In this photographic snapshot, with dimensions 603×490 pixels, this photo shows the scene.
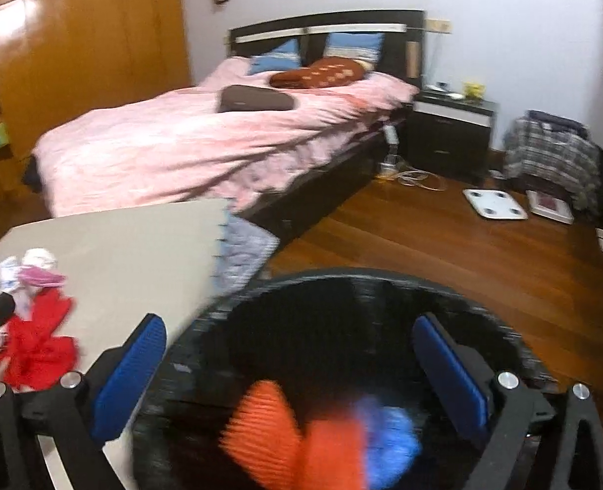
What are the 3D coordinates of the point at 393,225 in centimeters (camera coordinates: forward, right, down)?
(126.3, 39.5, -8.1)

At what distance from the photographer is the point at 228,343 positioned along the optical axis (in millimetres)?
266

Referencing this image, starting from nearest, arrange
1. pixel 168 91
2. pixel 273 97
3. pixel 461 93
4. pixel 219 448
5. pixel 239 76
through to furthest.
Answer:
pixel 219 448
pixel 273 97
pixel 461 93
pixel 239 76
pixel 168 91

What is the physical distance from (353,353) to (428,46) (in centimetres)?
200.9

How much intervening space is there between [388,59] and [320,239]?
1.37 metres

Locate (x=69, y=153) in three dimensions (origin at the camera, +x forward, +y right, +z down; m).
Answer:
(0.703, -0.714, -0.275)

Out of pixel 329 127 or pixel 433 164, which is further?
pixel 433 164

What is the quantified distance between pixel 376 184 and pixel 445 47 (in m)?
1.07

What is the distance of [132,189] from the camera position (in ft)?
2.20

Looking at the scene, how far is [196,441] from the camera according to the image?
0.19 metres

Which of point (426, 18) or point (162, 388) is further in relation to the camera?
point (426, 18)

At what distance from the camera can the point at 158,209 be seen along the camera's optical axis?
18.93 inches

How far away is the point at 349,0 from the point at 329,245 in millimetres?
1830

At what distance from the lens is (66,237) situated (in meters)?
0.43

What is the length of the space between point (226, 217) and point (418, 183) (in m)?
1.38

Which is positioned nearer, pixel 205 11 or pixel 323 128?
pixel 323 128

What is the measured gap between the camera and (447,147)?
1.51m

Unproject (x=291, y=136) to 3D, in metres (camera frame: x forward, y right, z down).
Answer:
(1.017, -0.032, -0.381)

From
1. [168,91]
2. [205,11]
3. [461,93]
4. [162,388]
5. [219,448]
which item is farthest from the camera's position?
[168,91]

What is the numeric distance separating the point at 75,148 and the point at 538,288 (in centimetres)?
169.0

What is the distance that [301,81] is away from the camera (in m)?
1.40

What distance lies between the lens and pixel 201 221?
44.7 centimetres

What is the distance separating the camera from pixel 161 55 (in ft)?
8.76
